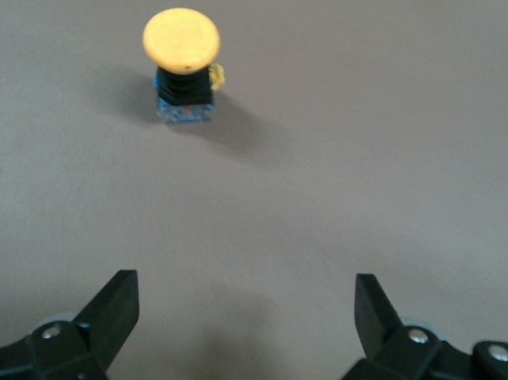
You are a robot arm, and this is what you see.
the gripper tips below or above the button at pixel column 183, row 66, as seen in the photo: below
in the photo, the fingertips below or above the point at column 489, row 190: below
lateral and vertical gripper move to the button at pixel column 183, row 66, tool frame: 0.032 metres to the left; 0.104 metres up
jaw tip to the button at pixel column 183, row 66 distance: 0.112 metres
